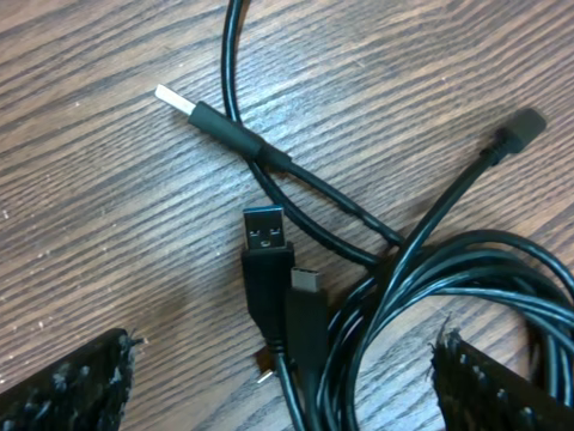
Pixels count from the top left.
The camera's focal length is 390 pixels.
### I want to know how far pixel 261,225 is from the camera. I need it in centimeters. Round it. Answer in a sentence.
From the viewpoint of this photo, pixel 261,225 is 12 centimetres away.

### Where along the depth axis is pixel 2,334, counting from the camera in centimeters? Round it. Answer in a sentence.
The picture puts pixel 2,334 at a depth of 14 centimetres.

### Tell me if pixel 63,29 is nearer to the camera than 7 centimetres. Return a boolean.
False

